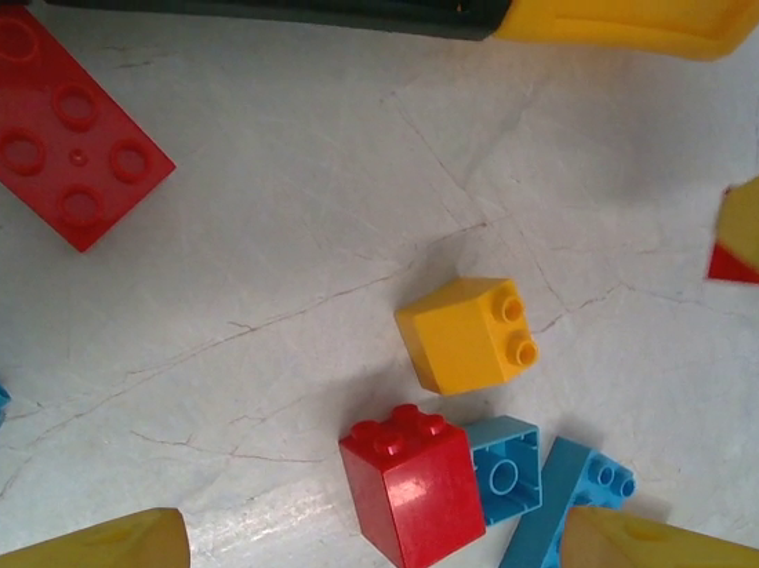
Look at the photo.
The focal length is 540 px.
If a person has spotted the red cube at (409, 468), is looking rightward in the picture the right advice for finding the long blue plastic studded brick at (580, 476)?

Yes.

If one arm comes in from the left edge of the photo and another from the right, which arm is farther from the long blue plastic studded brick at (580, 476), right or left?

Left.

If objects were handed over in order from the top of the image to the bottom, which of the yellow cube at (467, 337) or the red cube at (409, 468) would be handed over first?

The yellow cube.

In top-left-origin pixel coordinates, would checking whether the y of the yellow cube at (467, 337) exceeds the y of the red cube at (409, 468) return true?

No.

